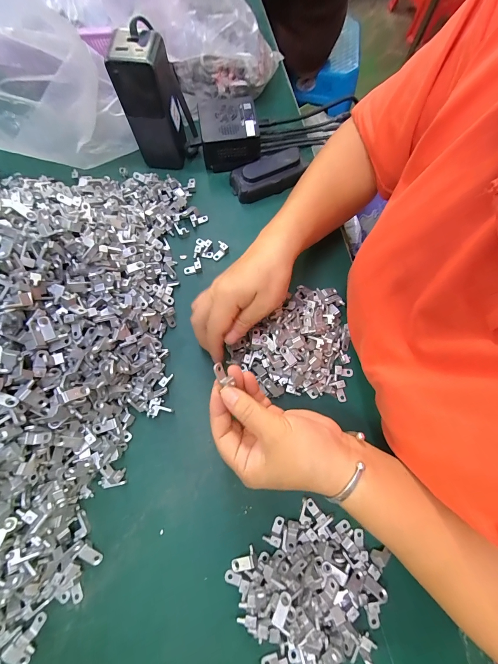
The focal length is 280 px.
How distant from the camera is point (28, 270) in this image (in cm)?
26.8

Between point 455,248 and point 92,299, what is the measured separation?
1.036 ft

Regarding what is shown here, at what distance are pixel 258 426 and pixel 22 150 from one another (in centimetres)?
40.2

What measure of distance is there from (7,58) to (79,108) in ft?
0.255

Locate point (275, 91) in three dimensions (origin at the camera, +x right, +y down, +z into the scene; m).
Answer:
(0.040, -0.370, 0.432)

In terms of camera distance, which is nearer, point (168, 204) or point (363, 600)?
point (363, 600)

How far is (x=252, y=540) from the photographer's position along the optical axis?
27.5 cm

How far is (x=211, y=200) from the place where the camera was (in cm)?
39.1

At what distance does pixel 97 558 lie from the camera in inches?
10.54

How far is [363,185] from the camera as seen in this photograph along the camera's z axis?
301 millimetres

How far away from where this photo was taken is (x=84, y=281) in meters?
0.288

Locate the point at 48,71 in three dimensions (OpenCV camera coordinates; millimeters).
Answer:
(-250, -325, 351)

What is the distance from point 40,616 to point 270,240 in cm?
40.5

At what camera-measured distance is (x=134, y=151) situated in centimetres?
39.9

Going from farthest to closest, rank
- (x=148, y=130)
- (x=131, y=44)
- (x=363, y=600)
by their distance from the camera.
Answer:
(x=148, y=130), (x=131, y=44), (x=363, y=600)

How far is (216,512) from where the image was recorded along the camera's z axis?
0.933 feet

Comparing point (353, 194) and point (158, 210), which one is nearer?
point (353, 194)

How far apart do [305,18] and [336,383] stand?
0.778 metres

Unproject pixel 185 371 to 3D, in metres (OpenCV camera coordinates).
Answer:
(-0.073, 0.046, 0.325)

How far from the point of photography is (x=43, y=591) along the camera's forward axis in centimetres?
25.4

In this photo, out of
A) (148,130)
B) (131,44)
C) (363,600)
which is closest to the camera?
(363,600)

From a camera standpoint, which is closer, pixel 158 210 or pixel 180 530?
pixel 180 530

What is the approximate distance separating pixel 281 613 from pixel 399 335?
0.819ft
